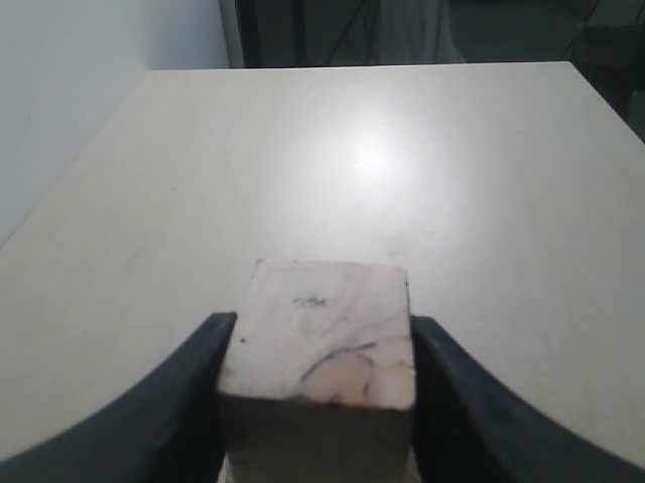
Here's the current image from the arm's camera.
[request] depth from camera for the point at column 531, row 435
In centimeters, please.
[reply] 7.1 cm.
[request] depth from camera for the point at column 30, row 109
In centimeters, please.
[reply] 53.8 cm.
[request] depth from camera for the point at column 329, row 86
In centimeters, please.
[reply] 77.5 cm.
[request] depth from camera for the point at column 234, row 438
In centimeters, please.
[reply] 8.1 cm.
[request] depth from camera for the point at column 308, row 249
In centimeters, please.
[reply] 47.5 cm.
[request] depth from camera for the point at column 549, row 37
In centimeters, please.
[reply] 204.8 cm.
